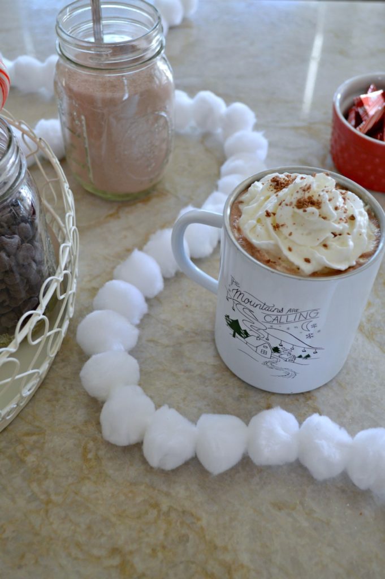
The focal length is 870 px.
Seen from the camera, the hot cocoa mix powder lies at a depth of 0.565 m.
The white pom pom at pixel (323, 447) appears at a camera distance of 0.474 m.
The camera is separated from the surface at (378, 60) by 0.763 m.
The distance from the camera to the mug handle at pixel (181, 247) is 0.513 m.
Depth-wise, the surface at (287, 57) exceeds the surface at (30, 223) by 0.274 m.
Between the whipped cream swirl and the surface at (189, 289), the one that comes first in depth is the whipped cream swirl.
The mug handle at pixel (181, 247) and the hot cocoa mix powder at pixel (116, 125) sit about 0.106 m from each other.
